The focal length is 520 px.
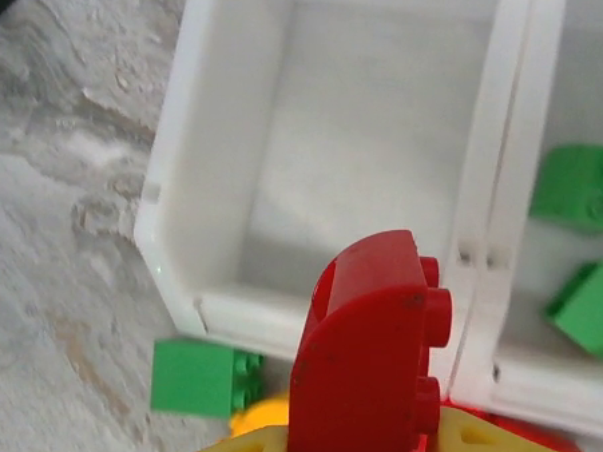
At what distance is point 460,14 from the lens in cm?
23.9

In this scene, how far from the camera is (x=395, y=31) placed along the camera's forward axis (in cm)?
25.2

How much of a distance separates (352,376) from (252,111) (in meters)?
0.187

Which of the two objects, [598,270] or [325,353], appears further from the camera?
[598,270]

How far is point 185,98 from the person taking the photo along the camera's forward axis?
19.4cm

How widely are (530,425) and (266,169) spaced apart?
6.61 inches

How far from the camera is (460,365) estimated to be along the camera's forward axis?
17.6cm

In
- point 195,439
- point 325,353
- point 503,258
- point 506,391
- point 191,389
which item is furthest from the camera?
point 195,439

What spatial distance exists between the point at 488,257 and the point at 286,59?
0.518ft

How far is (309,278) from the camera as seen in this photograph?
0.829 feet

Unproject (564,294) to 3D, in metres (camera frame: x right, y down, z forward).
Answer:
(0.110, 0.029, 0.207)

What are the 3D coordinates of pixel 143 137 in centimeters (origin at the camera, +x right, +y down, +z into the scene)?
(-8.3, -4.7, 28.8)

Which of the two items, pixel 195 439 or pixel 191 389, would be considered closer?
pixel 191 389

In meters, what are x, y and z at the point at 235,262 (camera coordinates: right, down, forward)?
(-0.031, 0.018, 0.257)

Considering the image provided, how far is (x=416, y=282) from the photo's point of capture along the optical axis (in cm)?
7.2

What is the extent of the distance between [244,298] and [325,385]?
14.9 cm

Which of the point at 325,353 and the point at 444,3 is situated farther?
the point at 444,3

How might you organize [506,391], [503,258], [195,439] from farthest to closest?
[195,439] → [506,391] → [503,258]

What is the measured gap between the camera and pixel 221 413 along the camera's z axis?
22.7 centimetres

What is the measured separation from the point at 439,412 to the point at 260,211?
193mm

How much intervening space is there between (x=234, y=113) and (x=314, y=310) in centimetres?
15.9

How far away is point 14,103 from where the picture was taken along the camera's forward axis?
31.3cm

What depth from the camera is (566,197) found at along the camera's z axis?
202 millimetres
